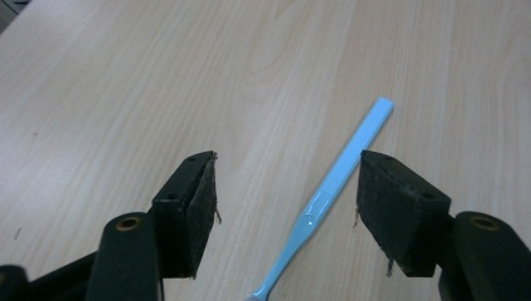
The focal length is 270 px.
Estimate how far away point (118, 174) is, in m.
0.216
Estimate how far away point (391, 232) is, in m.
0.080
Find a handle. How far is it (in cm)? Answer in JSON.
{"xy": [341, 172], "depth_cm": 18.5}
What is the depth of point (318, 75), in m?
0.224
